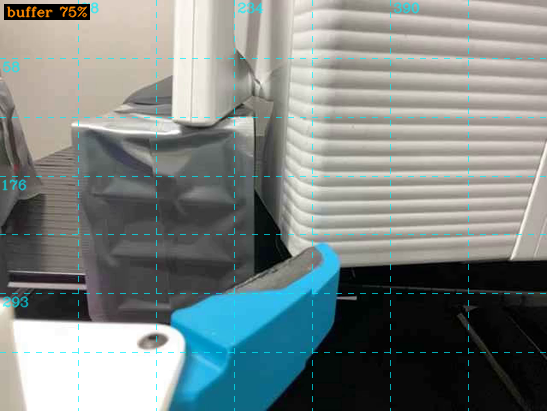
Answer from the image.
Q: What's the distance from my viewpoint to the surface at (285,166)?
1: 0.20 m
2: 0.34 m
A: 1
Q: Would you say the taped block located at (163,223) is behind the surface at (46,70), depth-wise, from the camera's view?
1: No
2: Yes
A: 1
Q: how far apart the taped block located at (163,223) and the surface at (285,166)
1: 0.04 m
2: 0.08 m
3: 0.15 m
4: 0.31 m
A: 2
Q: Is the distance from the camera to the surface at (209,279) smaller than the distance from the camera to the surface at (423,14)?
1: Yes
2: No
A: 2
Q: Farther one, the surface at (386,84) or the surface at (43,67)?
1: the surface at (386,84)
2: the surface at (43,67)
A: 2
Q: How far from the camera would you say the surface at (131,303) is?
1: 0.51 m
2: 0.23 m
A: 2
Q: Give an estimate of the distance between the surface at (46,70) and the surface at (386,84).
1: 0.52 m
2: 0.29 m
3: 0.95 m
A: 3
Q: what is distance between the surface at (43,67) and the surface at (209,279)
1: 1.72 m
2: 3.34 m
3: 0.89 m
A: 3
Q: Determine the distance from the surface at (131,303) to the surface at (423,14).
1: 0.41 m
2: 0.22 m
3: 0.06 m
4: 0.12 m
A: 2
